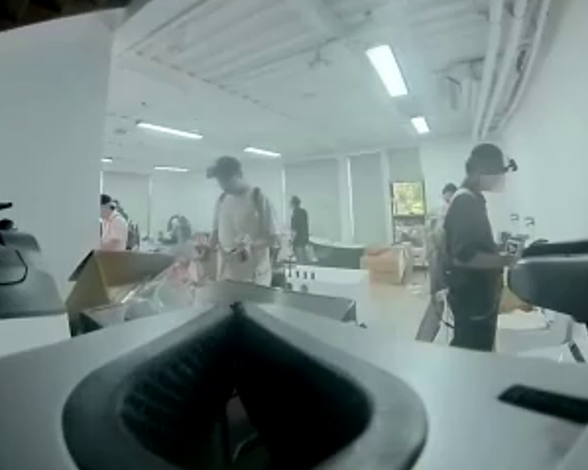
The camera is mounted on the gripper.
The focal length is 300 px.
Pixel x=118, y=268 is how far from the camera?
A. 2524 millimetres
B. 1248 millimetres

B

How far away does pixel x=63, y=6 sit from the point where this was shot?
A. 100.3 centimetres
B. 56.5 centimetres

A

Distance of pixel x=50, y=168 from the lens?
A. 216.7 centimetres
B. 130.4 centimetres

B

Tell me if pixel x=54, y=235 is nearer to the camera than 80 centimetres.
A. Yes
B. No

B

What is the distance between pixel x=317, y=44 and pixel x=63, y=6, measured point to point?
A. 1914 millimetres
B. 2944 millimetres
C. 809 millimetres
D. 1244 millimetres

A

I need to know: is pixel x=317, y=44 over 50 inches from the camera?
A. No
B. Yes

B

